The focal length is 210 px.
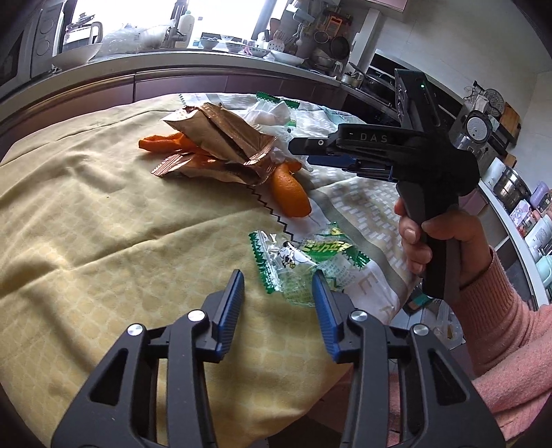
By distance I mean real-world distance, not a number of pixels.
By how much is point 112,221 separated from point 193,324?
11.0 centimetres

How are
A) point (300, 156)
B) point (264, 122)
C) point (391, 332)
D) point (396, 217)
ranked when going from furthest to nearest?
1. point (396, 217)
2. point (300, 156)
3. point (264, 122)
4. point (391, 332)

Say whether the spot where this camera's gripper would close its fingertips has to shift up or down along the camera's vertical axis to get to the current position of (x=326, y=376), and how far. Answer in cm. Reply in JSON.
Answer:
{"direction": "down", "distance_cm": 5.4}

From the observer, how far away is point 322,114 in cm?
47.0

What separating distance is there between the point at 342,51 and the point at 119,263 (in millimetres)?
2168

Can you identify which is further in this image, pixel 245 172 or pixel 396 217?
pixel 396 217

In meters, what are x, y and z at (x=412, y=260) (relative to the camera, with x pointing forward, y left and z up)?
(0.163, -0.120, -0.034)

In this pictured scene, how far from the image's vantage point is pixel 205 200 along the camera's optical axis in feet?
0.547

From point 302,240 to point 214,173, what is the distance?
94mm

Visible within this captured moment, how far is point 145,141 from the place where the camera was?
0.179m

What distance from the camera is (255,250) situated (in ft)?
0.453

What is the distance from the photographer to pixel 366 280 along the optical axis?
0.156m

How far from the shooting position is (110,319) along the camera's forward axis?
8.0cm

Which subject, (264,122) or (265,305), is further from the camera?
(264,122)

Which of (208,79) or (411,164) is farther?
(208,79)

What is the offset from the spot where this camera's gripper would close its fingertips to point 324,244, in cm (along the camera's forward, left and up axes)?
(0.5, -3.0, 2.1)

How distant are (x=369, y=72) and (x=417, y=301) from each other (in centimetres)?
181.6

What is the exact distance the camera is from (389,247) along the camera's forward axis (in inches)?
7.80

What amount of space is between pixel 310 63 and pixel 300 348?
1994 millimetres

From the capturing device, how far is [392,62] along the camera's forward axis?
1226mm

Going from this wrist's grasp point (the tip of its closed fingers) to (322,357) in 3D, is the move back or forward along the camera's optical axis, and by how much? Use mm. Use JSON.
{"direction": "back", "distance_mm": 26}

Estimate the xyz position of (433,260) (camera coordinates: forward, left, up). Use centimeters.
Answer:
(14.8, -13.7, -3.3)

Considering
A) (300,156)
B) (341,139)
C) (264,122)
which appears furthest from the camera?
(300,156)

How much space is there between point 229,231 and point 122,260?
8.0 centimetres

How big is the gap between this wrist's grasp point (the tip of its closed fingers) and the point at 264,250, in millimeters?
20

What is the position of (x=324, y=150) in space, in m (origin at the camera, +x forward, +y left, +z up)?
(0.185, -0.042, 0.067)

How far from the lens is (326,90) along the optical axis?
1181 millimetres
